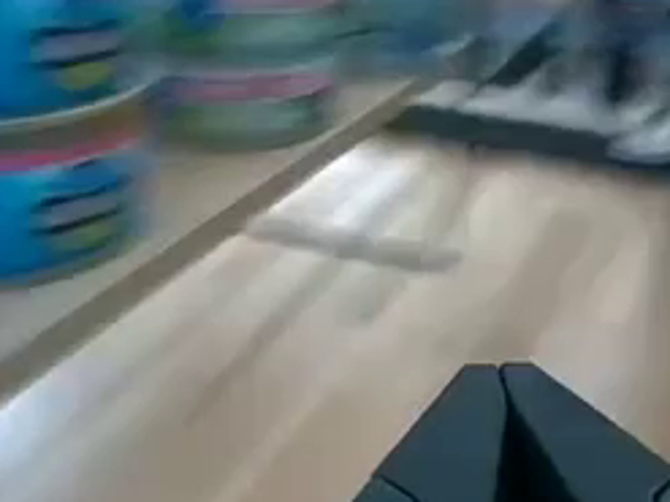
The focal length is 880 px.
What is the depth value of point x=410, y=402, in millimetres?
428 millimetres
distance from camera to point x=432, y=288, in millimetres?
534 millimetres
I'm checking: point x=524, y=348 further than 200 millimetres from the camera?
yes
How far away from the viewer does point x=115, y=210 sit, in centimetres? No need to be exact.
23 centimetres
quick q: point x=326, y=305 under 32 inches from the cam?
yes
